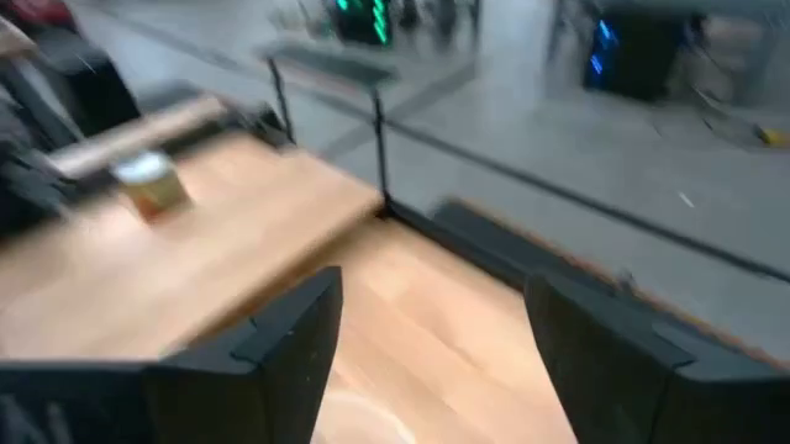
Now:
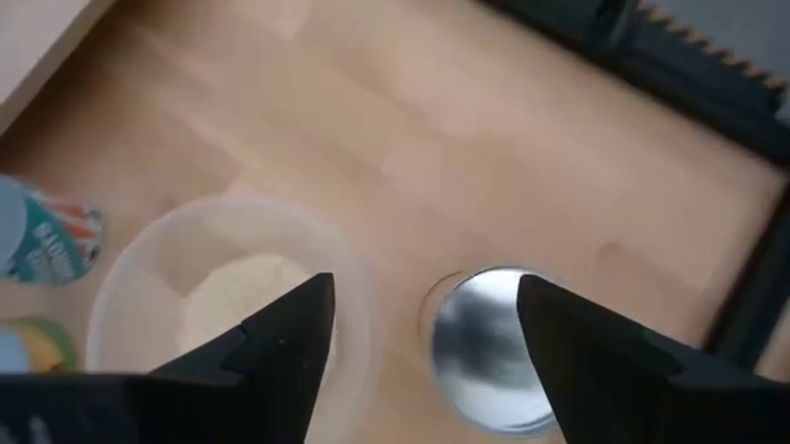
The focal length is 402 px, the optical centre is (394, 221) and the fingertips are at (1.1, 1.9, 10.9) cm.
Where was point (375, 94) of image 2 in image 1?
[444, 343]
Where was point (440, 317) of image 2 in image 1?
out of view
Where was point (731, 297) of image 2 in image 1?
out of view
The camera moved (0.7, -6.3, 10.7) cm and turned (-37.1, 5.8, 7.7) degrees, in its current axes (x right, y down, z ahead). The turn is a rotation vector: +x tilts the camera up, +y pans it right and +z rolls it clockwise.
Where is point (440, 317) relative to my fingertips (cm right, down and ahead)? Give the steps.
Same point in image 1: out of view, so can't triangulate
Depth by eye ~ 16.9 cm
Right of the camera = (x - centre x) * depth / focal length = (440 - 394) * 16.9 / 402 = 1.9 cm
Down from the camera = (y - centre y) * depth / focal length = (317 - 221) * 16.9 / 402 = 4.0 cm
Offset = (right, down, depth) - fingertips = (1.9, 4.0, 16.9) - (1.1, 1.9, 10.9) = (0.8, 2.1, 6.0) cm
Between the fingers? no
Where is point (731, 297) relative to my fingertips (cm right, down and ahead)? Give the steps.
Same point in image 1: out of view, so can't triangulate
Depth by eye ~ 25.7 cm
Right of the camera ~ 21.8 cm
Down from the camera ~ 4.9 cm
Offset = (right, down, depth) - fingertips = (21.8, 4.9, 25.7) - (1.1, 1.9, 10.9) = (20.7, 3.0, 14.8) cm
Between the fingers? no
